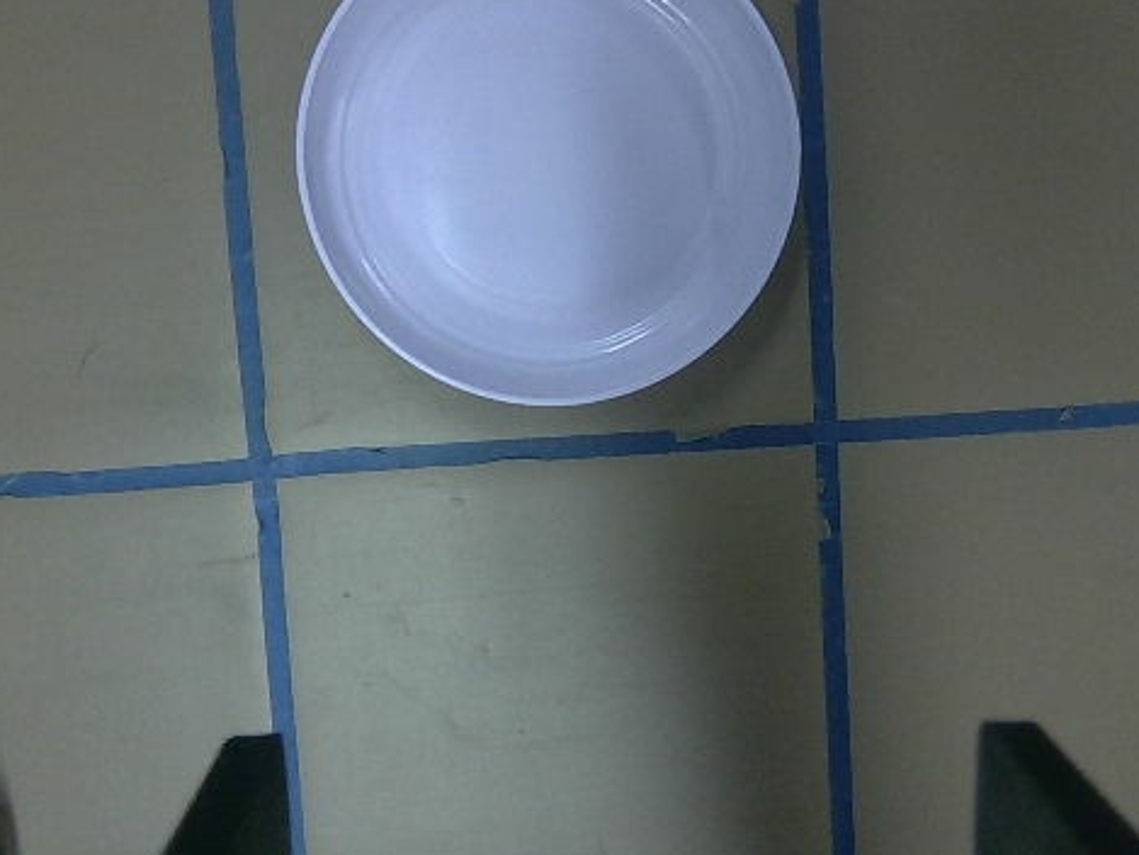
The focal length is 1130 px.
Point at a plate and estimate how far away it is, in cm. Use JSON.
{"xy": [550, 144], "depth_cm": 46.9}
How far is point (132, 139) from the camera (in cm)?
47.4
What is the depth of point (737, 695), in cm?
49.4
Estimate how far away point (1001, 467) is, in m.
0.486
